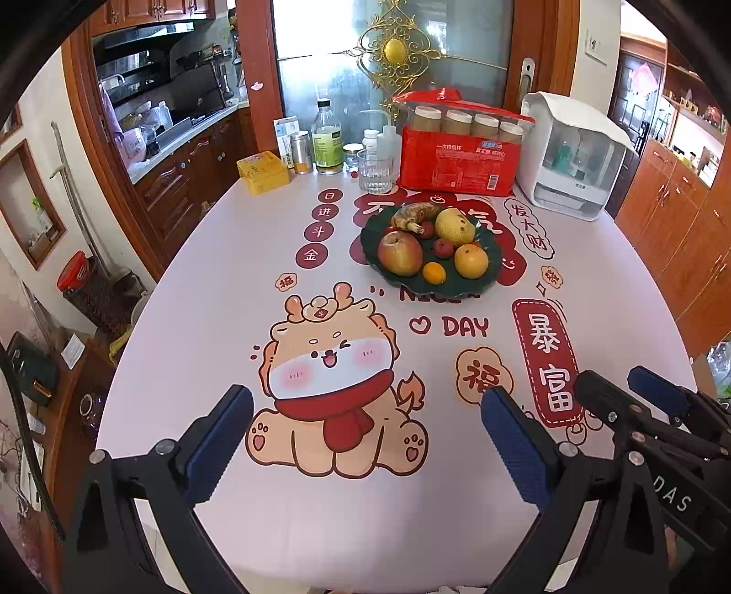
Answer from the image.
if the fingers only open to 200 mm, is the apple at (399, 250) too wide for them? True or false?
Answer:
false
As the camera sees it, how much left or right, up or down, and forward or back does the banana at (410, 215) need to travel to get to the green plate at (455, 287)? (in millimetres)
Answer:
69 to the right, then 107 down, then 8 forward
